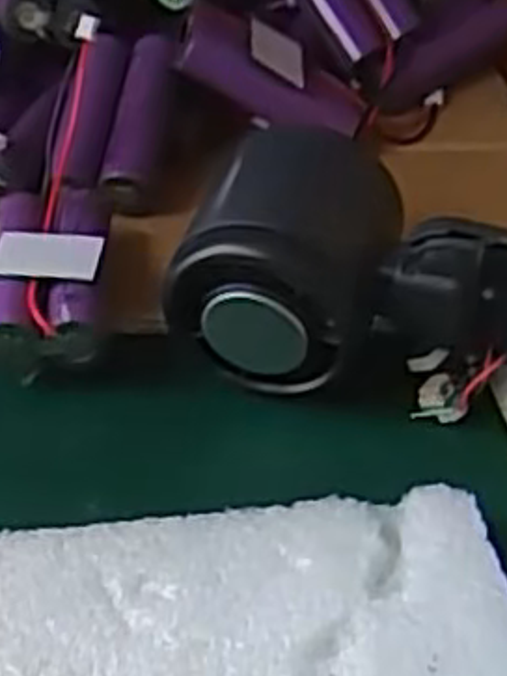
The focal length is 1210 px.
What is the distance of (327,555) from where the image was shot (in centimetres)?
28.4

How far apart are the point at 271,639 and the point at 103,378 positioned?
0.116 metres

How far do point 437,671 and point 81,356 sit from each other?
144 millimetres

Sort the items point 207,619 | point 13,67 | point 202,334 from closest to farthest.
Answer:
1. point 207,619
2. point 202,334
3. point 13,67

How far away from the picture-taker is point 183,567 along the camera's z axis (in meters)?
0.282

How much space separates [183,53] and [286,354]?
13.7cm

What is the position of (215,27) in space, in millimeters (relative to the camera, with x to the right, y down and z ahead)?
(-13, -104, 430)

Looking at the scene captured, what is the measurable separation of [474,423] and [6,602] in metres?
0.146

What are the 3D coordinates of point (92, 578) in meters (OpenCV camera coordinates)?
(-0.038, 0.056, 0.278)

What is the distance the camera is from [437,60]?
1.549ft

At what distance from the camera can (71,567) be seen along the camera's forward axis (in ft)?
0.920

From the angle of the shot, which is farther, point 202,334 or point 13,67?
point 13,67

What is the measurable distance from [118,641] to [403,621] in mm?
64

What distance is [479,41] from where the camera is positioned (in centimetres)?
48.2

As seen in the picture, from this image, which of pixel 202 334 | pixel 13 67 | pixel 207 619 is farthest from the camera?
pixel 13 67

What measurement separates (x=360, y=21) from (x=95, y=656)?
285mm

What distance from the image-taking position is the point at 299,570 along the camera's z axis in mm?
279

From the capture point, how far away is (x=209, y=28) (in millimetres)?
427

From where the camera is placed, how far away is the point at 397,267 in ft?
1.079

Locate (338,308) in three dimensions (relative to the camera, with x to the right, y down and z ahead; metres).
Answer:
(0.022, -0.007, 0.323)

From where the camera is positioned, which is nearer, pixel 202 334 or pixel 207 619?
pixel 207 619

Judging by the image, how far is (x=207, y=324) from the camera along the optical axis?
33.2cm
